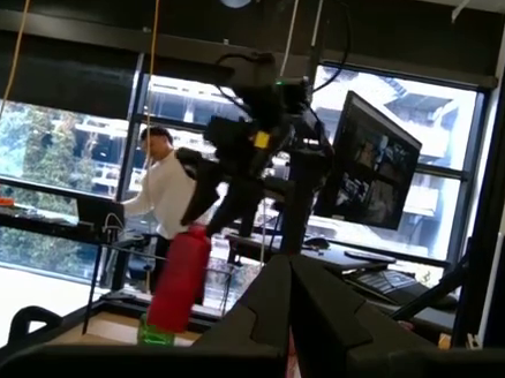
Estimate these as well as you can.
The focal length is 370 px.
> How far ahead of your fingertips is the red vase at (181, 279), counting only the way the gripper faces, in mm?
296 millimetres
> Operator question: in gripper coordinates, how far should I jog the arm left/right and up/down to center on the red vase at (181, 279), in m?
left 0.096 metres, down 0.184 metres
